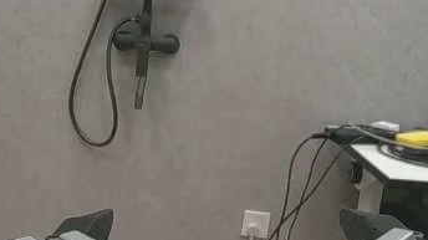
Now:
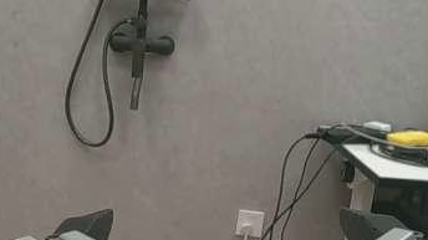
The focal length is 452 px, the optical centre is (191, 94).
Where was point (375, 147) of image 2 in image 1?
[383, 147]
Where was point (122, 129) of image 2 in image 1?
[126, 129]
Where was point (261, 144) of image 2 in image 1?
[267, 144]
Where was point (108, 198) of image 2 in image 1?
[112, 198]
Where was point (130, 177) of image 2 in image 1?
[134, 177]
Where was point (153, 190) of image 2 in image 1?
[157, 191]
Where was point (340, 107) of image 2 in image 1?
[347, 106]
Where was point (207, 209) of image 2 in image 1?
[212, 210]
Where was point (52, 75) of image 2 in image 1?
[56, 73]
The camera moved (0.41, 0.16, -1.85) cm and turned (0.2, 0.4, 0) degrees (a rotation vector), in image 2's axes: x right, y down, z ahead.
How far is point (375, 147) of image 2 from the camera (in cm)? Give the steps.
Match in image 1: (383, 147)
Lens distortion: small
With the camera's turn undone = (383, 147) rotated by (-0.2, -0.4, 0) degrees = (379, 148)
Shift in x = 379 - 375 = 4 px, too small to triangulate
Depth by eye ~ 110.7 cm
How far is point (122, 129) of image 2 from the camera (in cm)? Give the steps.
Match in image 1: (126, 129)
Lens distortion: small
With the camera's turn undone = (126, 129) rotated by (-0.2, -0.4, 0) degrees = (123, 131)
Shift in y = 131 - 129 = 2 px, too small to triangulate
Depth by eye ~ 133.2 cm
